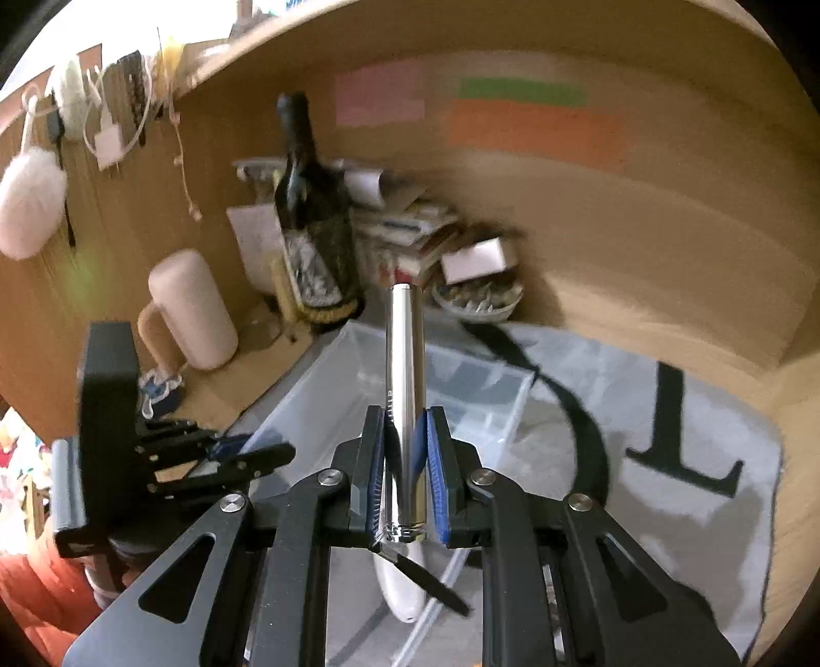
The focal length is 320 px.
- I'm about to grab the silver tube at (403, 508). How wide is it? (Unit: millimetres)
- 14 mm
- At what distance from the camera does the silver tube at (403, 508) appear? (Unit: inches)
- 4.0 in
